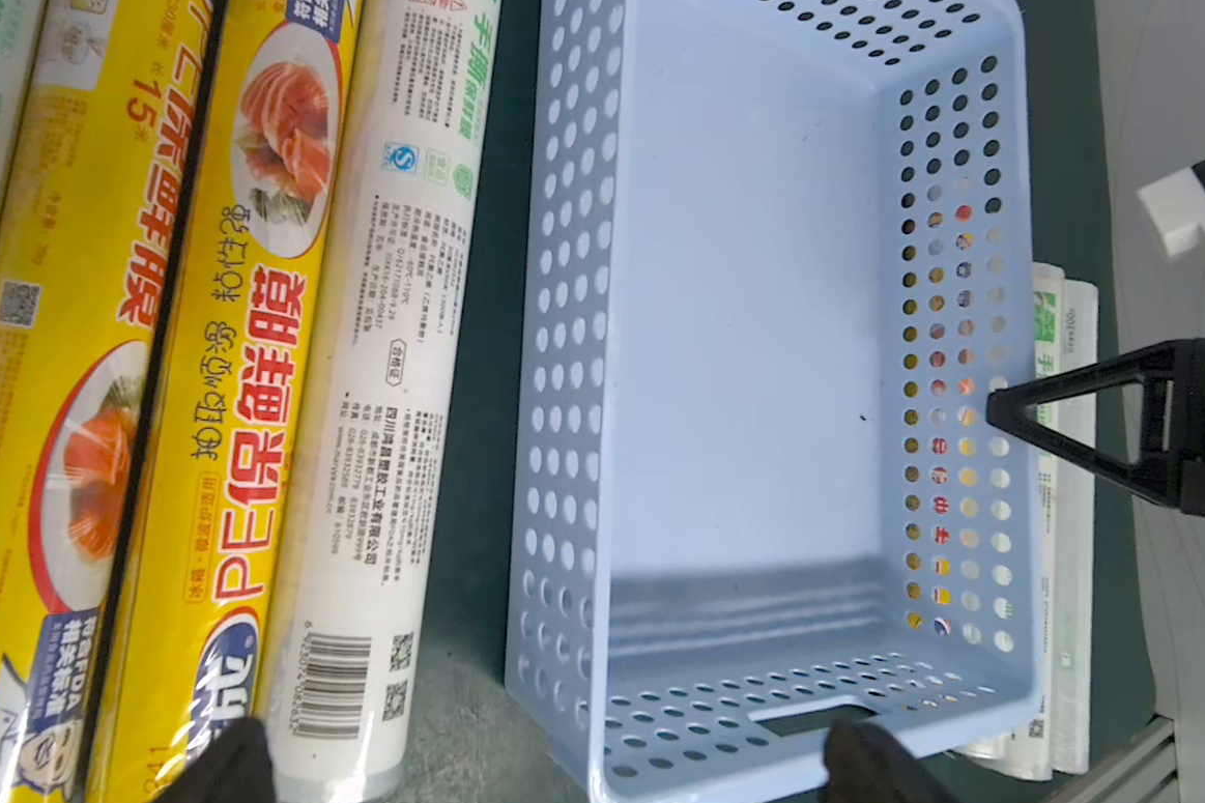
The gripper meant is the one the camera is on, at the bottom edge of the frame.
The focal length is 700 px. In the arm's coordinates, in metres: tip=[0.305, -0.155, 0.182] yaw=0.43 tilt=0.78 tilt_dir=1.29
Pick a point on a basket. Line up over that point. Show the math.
Basket: at (773, 566)
Going straight down, the gripper lands at: (321, 595)
Gap right in the image ≈ 0.235 m
Gap up in the image ≈ -0.019 m, after correcting for the viewing angle (in raw pixels, the point is above the landing spot)
Image right, in the arm's axes = (cos(yaw), sin(yaw)) = (cos(0.43), sin(0.43)) = (0.909, 0.417)
Image up, in the arm's axes = (-sin(yaw), cos(yaw)) = (-0.417, 0.909)
Move = gap right * image right + gap up * image up = 0.235 * (0.909, 0.417) + (-0.019) * (-0.417, 0.909) = (0.222, 0.081) m
New position = tip + move = (0.305, -0.155) + (0.222, 0.081) = (0.527, -0.074) m
Length of the move = sqrt(0.222^2 + 0.081^2) = 0.236 m
Lined up before the move (within 0.02 m)? 0.236 >= 0.02, so no
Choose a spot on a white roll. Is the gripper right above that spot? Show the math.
White roll: at (400, 238)
Going straight down, the gripper lands at: (321, 595)
Gap right in the image ≈ 0.020 m
Gap up in the image ≈ 0.101 m
Image right, in the arm's axes = (cos(yaw), sin(yaw)) = (cos(0.43), sin(0.43)) = (0.909, 0.417)
Image up, in the arm's axes = (-sin(yaw), cos(yaw)) = (-0.417, 0.909)
Move = gap right * image right + gap up * image up = 0.020 * (0.909, 0.417) + 0.101 * (-0.417, 0.909) = (-0.024, 0.100) m
New position = tip + move = (0.305, -0.155) + (-0.024, 0.100) = (0.281, -0.055) m
Length of the move = sqrt((-0.024)^2 + 0.100^2) = 0.103 m
Lined up (within 0.02 m)? 0.103 >= 0.02, so no
